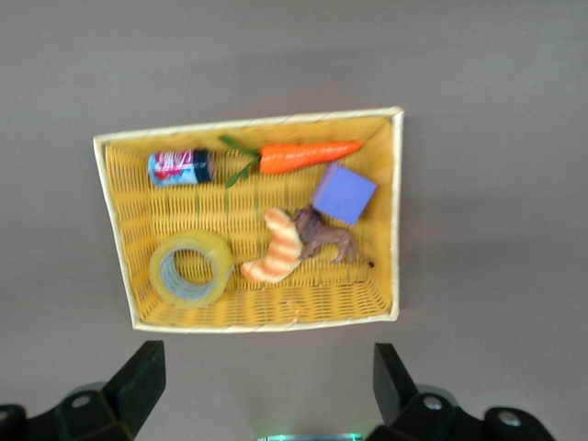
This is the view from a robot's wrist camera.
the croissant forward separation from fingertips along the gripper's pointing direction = 0.35 metres
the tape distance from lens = 0.53 metres
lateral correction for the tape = left
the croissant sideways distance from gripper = 0.02 metres to the left
